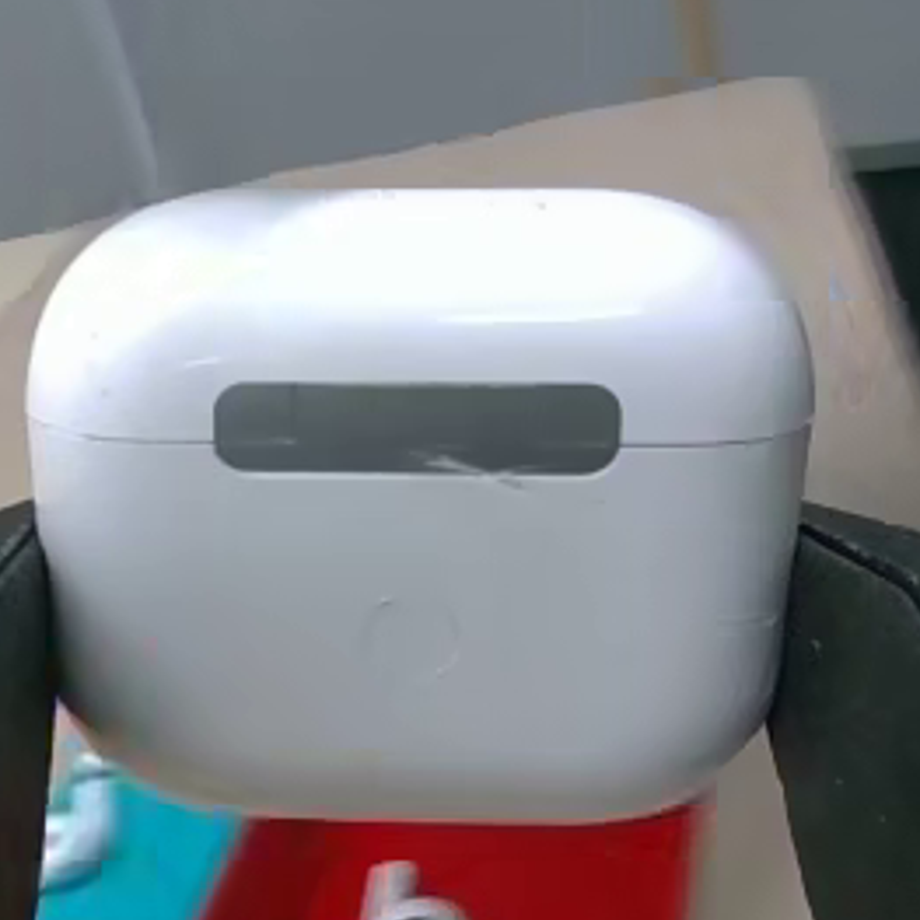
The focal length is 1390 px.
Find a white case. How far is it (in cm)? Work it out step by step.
Location: (473, 589)
Opposite edges: (40, 505), (799, 505)
Span in pixels = 799 - 40 = 759 px
Actual span ≈ 4.8 cm
Distance = focal length * actual span / span in pixels = 1390 * 4.8 / 759 = 8.8 cm
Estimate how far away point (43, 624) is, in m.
0.09
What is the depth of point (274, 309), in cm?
8.5
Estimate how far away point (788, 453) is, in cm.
8.5
